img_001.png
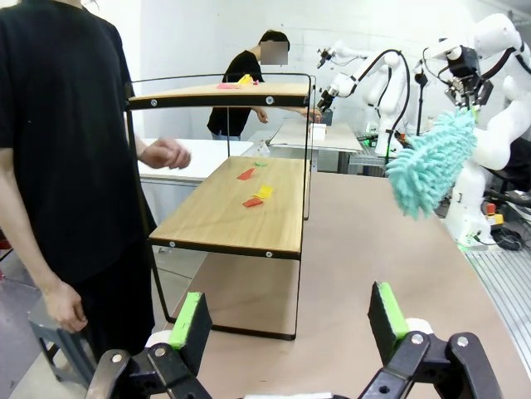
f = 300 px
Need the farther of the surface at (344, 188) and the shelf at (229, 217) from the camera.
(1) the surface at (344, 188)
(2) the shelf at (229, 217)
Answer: (1) the surface at (344, 188)
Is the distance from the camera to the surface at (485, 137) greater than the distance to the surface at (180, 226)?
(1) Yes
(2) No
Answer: (1) Yes
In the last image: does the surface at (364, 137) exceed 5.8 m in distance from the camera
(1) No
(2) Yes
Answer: (1) No
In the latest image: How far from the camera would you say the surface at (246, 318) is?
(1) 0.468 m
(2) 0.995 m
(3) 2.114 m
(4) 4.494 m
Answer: (1) 0.468 m
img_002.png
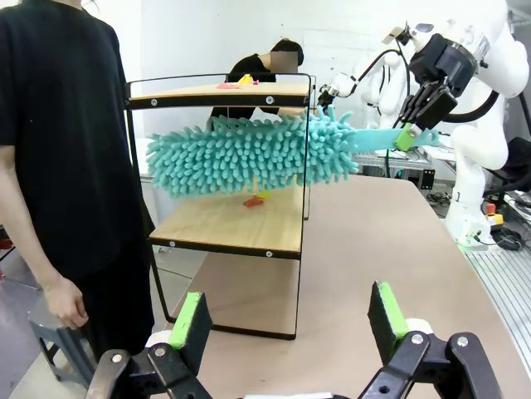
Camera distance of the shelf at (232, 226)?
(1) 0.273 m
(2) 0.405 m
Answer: (2) 0.405 m
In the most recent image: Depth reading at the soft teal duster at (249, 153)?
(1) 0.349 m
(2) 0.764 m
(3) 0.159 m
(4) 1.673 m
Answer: (1) 0.349 m
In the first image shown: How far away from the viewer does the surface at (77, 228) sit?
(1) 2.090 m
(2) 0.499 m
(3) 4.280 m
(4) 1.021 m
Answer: (2) 0.499 m
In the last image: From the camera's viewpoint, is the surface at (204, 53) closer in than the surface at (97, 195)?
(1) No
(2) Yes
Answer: (1) No
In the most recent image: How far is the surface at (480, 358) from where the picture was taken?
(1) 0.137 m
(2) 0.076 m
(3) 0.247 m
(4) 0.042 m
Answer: (2) 0.076 m
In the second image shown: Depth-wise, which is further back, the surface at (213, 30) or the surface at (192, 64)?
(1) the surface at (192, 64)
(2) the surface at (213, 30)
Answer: (2) the surface at (213, 30)
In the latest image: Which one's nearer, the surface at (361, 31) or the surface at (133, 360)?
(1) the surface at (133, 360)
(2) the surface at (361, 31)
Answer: (1) the surface at (133, 360)
